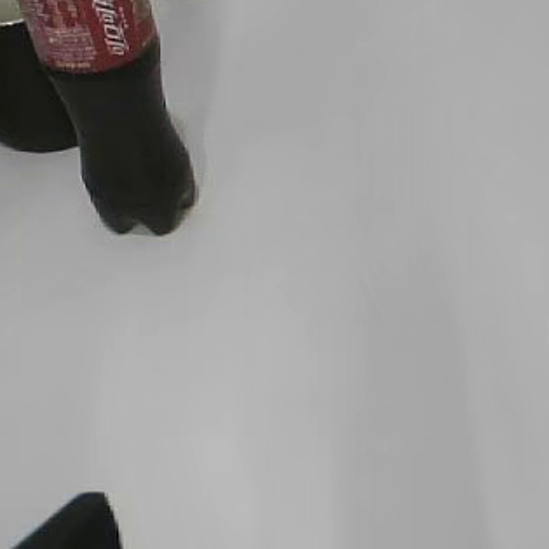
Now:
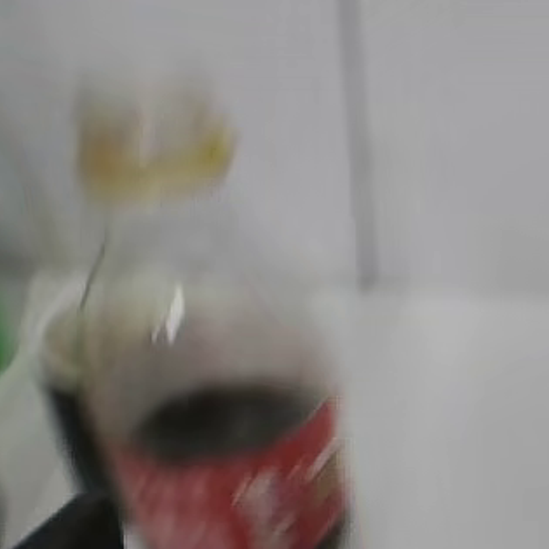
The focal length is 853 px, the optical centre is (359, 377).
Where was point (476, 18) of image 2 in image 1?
out of view
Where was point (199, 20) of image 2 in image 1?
out of view
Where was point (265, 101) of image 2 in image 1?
out of view
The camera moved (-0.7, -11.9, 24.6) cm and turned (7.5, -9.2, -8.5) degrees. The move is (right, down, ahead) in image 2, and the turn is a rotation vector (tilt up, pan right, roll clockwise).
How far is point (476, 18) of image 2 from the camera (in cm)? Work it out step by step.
Match in image 1: out of view, so can't triangulate
Estimated depth ≈ 38.1 cm
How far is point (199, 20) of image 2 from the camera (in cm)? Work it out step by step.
Match in image 1: out of view, so can't triangulate
Estimated depth ≈ 40.2 cm
